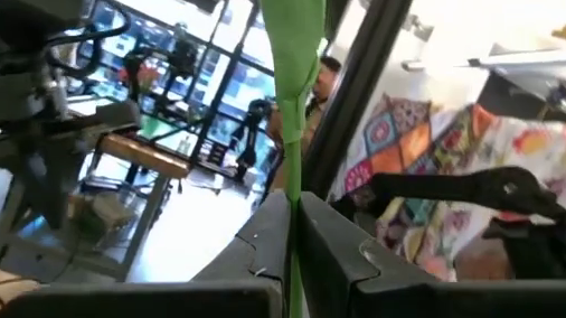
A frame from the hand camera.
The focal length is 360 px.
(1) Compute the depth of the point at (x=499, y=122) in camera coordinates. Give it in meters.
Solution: 2.250
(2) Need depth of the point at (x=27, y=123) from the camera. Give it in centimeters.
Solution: 29.1
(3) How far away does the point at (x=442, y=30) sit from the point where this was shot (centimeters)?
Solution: 422.2
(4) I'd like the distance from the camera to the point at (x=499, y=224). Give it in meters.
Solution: 0.476
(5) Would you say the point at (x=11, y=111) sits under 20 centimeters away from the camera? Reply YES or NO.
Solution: NO
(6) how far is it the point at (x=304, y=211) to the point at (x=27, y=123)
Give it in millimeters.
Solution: 302
